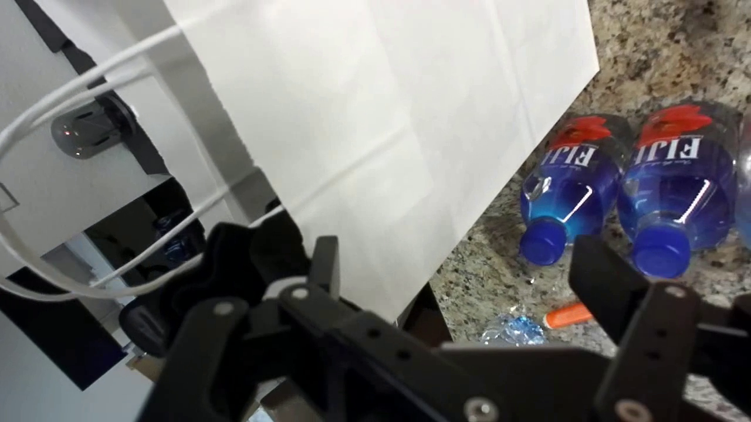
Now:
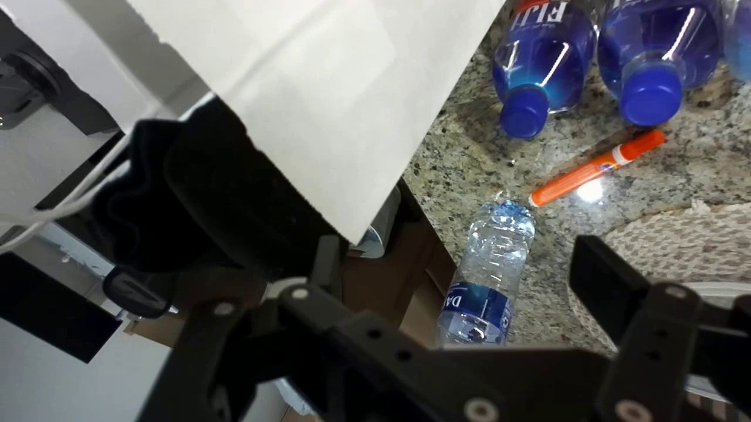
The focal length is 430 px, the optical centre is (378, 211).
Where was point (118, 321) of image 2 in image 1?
[124, 353]
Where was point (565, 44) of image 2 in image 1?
[589, 188]
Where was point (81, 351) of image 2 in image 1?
[80, 378]
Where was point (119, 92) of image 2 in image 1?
[197, 176]
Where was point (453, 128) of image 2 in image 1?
[479, 238]
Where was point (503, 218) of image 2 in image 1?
[517, 332]
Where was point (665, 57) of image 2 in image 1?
[680, 218]
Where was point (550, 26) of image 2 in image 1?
[576, 168]
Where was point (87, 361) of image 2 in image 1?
[83, 388]
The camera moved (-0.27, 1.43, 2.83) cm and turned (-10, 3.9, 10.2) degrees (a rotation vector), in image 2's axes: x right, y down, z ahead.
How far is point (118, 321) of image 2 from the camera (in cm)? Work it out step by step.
In image 1: (124, 353)
Lens distortion: small
With the camera's turn undone = (124, 353) rotated by (10, -3.9, -10.2) degrees = (120, 322)
Parallax in x = 120 − 118 = 2 px, too small to triangulate
Depth ≈ 351.2 cm
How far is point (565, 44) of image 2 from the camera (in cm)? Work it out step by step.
In image 1: (589, 188)
Lens distortion: small
With the camera's turn undone = (589, 188) rotated by (10, -3.9, -10.2) degrees = (546, 78)
Parallax in y = 78 − 44 = 34 px
Pixels from centre = 78 − 211 = -133 px
Depth = (focal length × move down − pixels from centre × move ahead) ÷ parallax = (430 × 1.43 − (-133) × 2.83) ÷ 34 = (614.9 − (-376.39)) ÷ 34 = 991.29 ÷ 34 = 29.2 cm
